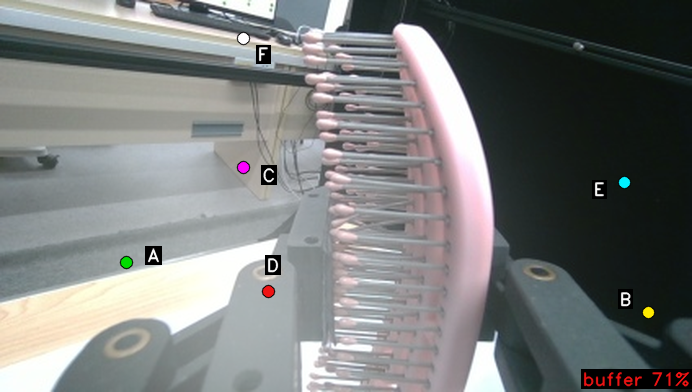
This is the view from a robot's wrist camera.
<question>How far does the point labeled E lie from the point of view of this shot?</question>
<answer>around 36.6 inches</answer>
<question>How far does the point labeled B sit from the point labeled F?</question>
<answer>around 61.9 inches</answer>
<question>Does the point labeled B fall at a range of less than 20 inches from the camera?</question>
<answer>nope</answer>
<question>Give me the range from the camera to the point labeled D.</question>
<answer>around 2.6 inches</answer>
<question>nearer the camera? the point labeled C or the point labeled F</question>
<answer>the point labeled F</answer>
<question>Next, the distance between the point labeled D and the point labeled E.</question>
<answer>around 45.1 inches</answer>
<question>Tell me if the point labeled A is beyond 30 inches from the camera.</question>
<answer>yep</answer>
